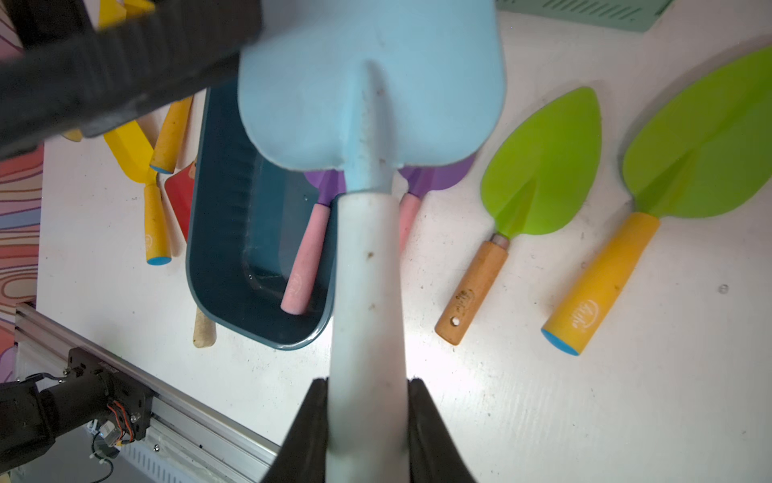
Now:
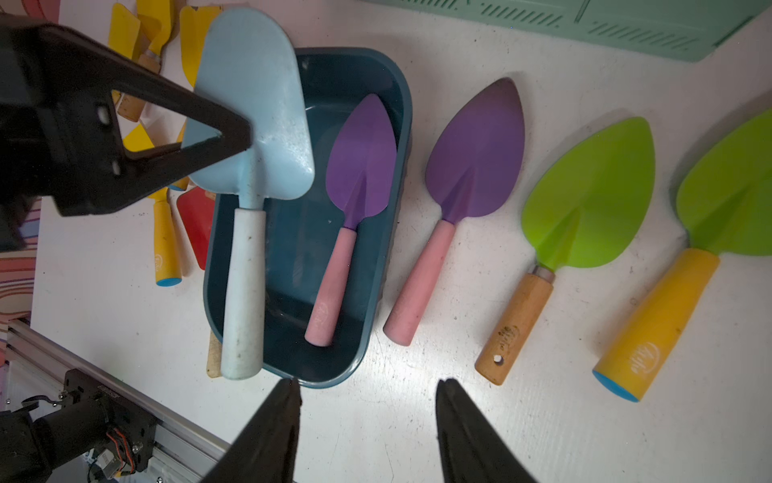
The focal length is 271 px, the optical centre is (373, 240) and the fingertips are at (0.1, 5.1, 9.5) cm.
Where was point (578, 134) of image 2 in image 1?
[534, 105]
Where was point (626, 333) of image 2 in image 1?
[570, 292]
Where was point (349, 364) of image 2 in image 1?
[316, 327]
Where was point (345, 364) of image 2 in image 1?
[312, 328]
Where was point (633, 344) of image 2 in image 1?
[576, 302]
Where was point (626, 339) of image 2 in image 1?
[570, 299]
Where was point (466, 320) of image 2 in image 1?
[431, 289]
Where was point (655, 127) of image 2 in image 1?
[603, 96]
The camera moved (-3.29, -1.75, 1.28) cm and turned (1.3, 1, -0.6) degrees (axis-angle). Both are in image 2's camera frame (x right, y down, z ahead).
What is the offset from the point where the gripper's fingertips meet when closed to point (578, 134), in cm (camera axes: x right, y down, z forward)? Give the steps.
Match in image 1: (534, 105)
Lens distortion: small
With the camera's turn undone = (534, 105) rotated by (-1.3, -1, 0.6) degrees = (527, 116)
Disparity in x = 527 - 578 = -51 px
Pixels from centre = 527 - 373 = 154 px
Depth = (focal length × move right - pixels from centre × move ahead) / disparity = (271 × (-3.29) - 154 × 1.28) / (-51) = (-891.59 - 197.12) / (-51) = -1088.71 / (-51) = 21.3 cm
Right of the camera ≈ 16.2 cm
Down from the camera ≈ -7.9 cm
From the fingertips = (right, down, depth) - fingertips = (16.2, -7.9, 21.3) - (0.1, 5.1, 9.5) = (16.1, -13.0, 11.8) cm
Would closing now pinch that exact spot? no
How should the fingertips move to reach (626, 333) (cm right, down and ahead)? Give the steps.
Match in image 1: (570, 292)
Lens distortion: small
With the camera's turn undone = (570, 292) rotated by (-1.3, -1, 0.6) degrees = (563, 300)
Disparity in x = 563 - 626 = -63 px
Pixels from centre = 563 - 373 = 190 px
Depth = (focal length × move right - pixels from centre × move ahead) / disparity = (271 × (-3.29) - 190 × 1.28) / (-63) = (-891.59 - 243.2) / (-63) = -1134.79 / (-63) = 18.0 cm
Right of the camera ≈ 16.9 cm
Down from the camera ≈ 5.8 cm
From the fingertips = (right, down, depth) - fingertips = (16.9, 5.8, 18.0) - (0.1, 5.1, 9.5) = (16.8, 0.7, 8.5) cm
Would closing now pinch that exact spot? no
